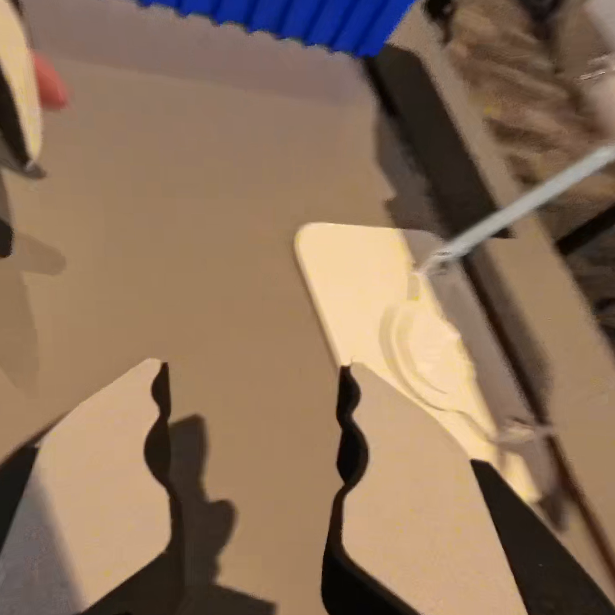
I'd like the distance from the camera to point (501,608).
The depth of point (501,608) is 6.2 centimeters.

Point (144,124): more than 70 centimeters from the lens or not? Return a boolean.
False

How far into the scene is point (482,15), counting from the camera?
Point (482,15) lies at roughly 366.1 centimeters from the camera.

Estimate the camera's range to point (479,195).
Relative to the camera, point (479,195) sits at a depth of 52.3 centimeters.

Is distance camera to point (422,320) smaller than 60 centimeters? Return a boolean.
True

